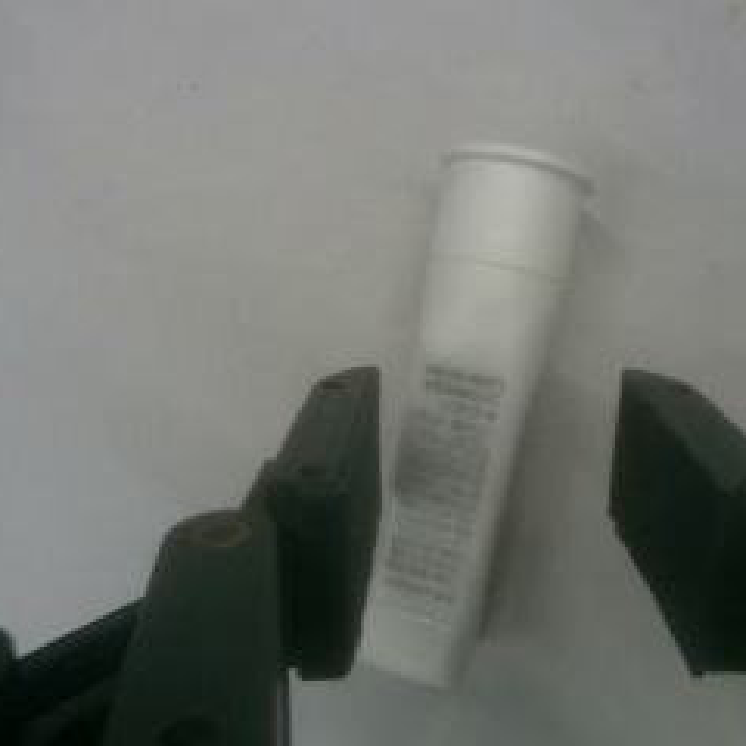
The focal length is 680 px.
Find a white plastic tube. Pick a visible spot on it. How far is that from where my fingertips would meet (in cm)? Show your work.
Where the fingertips would meet: at (490, 412), depth ≈ 11.2 cm
White plastic tube: at (514, 191), depth ≈ 10.6 cm
Ahead = object depth - fingertip depth = 10.6 - 11.2 = -0.6 cm
Right of the fingertips ≈ 0.3 cm
Down from the fingertips ≈ -3.5 cm
Straight-line distance = √(ahead² + right² + down²) = √((-0.6)² + 0.3² + (-3.5)²) = 3.6 cm
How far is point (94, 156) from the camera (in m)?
0.152
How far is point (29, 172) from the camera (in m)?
0.156
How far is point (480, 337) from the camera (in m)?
0.108
